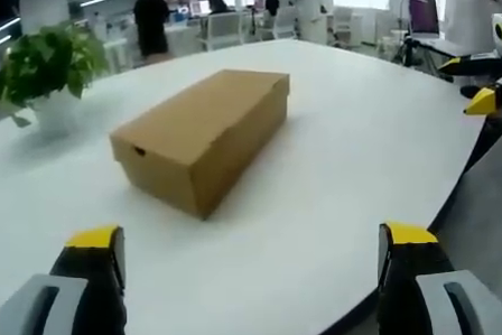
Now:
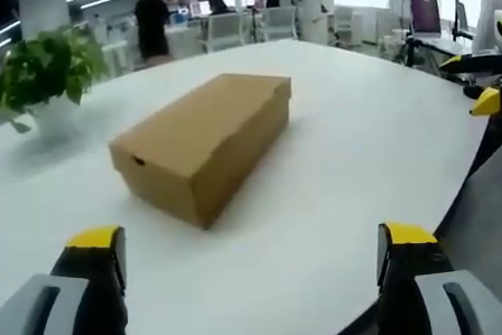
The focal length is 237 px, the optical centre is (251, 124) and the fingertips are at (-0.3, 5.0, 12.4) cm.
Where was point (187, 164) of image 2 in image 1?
[187, 154]
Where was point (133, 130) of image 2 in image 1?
[132, 123]
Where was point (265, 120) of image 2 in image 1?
[263, 114]
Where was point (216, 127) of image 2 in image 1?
[216, 119]
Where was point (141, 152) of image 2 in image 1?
[142, 143]
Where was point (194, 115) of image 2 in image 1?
[194, 108]
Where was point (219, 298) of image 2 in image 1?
[217, 288]
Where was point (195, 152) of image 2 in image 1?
[194, 143]
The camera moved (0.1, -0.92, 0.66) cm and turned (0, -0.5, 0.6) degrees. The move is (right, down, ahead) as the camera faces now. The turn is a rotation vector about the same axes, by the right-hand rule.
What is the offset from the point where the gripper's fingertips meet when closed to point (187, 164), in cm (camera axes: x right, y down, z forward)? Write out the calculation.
In image 1: (187, 154)
Lens distortion: small
Without the rotation = (187, 154) rotated by (0, 0.5, -0.6) degrees = (190, 155)
Disparity in y = 155 - 164 = -9 px, too small to triangulate
Depth ≈ 23.3 cm
Right of the camera ≈ -6.5 cm
Down from the camera ≈ 4.1 cm
From the fingertips = (right, down, depth) - fingertips = (-6.5, 4.1, 23.3) - (-0.3, 5.0, 12.4) = (-6.2, -0.9, 10.9) cm
If I closed now, would that point be between the fingertips? no
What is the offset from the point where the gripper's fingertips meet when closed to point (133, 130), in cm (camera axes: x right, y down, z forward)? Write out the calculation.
In image 1: (132, 123)
Lens distortion: too large to triangulate
Depth ≈ 30.3 cm
Right of the camera ≈ -16.5 cm
Down from the camera ≈ 0.9 cm
From the fingertips = (right, down, depth) - fingertips = (-16.5, 0.9, 30.3) - (-0.3, 5.0, 12.4) = (-16.2, -4.1, 17.9) cm
If I closed now, would that point be between the fingertips? no
